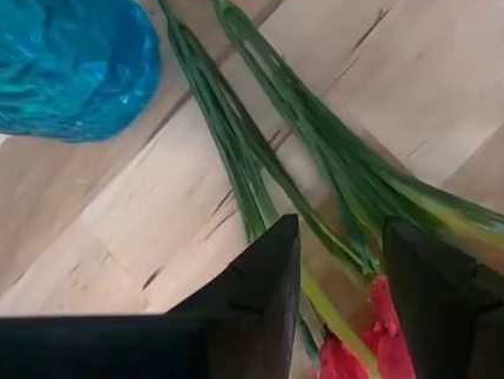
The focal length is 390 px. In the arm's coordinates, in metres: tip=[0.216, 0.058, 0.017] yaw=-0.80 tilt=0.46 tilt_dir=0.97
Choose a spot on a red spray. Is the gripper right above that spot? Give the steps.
Red spray: at (330, 159)
Where the gripper would land: (348, 221)
Offset right in the image ≈ -0.006 m
Offset up in the image ≈ 0.023 m
Image right, in the arm's axes = (cos(yaw), sin(yaw)) = (cos(-0.80), sin(-0.80)) = (0.697, -0.717)
Image up, in the arm's axes = (-sin(yaw), cos(yaw)) = (0.717, 0.697)
Move = offset right × image right + offset up × image up = -0.006 × (0.697, -0.717) + 0.023 × (0.717, 0.697) = (0.012, 0.020) m
Target = tip + move = (0.216, 0.058) + (0.012, 0.020) = (0.228, 0.078) m
Length of the move = √(0.012² + 0.020²) = 0.023 m
Lined up (within 0.02 m)? 0.023 ≥ 0.02, so no
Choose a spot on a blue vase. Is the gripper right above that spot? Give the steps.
Blue vase: at (25, 53)
Where the gripper would land: (348, 221)
Offset right in the image ≈ -0.080 m
Offset up in the image ≈ 0.044 m
Image right, in the arm's axes = (cos(yaw), sin(yaw)) = (cos(-0.80), sin(-0.80)) = (0.697, -0.717)
Image up, in the arm's axes = (-sin(yaw), cos(yaw)) = (0.717, 0.697)
Move = offset right × image right + offset up × image up = -0.080 × (0.697, -0.717) + 0.044 × (0.717, 0.697) = (-0.024, 0.088) m
Target = tip + move = (0.216, 0.058) + (-0.024, 0.088) = (0.192, 0.146) m
Length of the move = √((-0.024)² + 0.088²) = 0.091 m
Lined up (within 0.02 m)? 0.091 ≥ 0.02, so no
